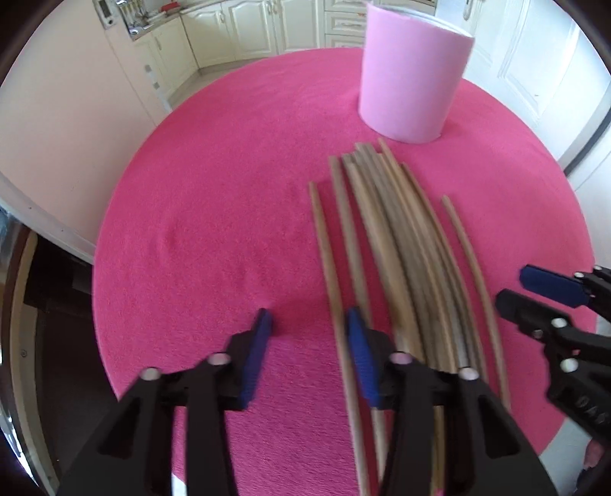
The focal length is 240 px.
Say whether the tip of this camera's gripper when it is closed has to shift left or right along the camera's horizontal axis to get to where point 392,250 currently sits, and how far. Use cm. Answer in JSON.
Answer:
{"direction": "right", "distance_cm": 4.7}

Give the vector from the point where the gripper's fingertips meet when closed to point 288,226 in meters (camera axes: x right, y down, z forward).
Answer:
(-0.011, -0.051, 0.004)

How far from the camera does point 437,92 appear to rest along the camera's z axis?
0.12 metres

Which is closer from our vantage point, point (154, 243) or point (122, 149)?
point (154, 243)

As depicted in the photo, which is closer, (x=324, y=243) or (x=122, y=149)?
(x=324, y=243)

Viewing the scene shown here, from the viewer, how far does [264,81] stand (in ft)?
0.67

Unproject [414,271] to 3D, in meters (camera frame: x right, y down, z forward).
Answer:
(0.059, 0.009, 0.120)

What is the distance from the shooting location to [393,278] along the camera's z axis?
0.12 metres

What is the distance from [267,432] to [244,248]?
103 mm

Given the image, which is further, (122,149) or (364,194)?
(122,149)

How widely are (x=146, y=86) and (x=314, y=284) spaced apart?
394 mm

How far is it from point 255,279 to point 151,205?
0.346 ft

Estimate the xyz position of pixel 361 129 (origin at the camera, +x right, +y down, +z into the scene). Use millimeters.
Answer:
(44, -101, 166)

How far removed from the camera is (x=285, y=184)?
5.75 inches

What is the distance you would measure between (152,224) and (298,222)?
0.345 ft

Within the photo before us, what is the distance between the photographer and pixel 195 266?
0.13 metres

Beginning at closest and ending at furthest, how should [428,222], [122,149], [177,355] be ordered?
[177,355] → [428,222] → [122,149]

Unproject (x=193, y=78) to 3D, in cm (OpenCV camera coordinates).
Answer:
(-106.9, -166.0, 154.2)

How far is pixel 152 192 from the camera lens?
0.497 ft

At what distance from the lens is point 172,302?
120 mm

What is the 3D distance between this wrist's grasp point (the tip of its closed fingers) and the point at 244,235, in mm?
59

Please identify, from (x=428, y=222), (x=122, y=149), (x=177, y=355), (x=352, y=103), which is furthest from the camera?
(x=122, y=149)

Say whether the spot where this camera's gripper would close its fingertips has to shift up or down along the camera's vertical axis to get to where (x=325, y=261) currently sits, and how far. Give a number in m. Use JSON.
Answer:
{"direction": "up", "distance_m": 0.031}

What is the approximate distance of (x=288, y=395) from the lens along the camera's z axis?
10.2 cm

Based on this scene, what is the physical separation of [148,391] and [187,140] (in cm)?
19.6

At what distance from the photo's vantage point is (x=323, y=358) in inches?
4.26

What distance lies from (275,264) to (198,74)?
8.190 feet
